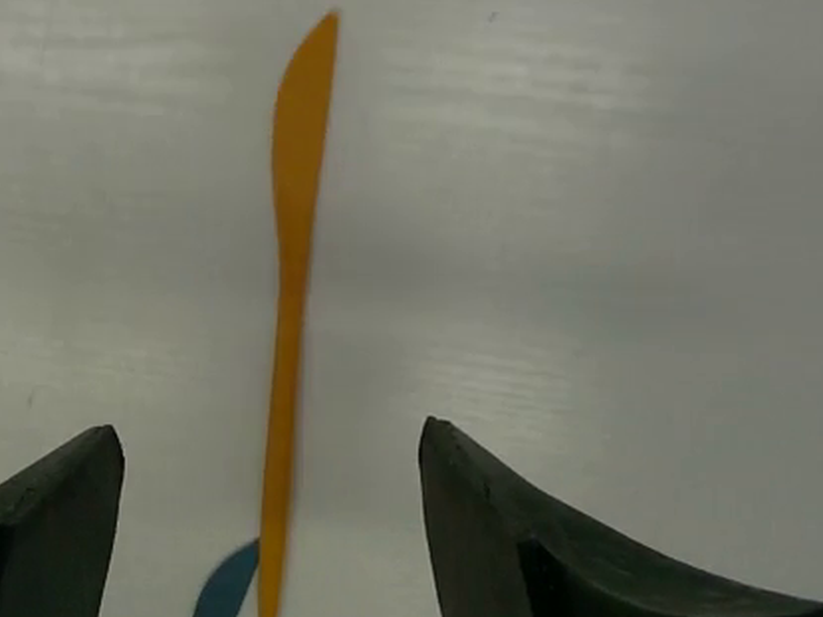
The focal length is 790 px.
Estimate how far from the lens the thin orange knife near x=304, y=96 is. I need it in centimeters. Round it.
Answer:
22 centimeters
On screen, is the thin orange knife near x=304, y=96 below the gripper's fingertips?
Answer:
no
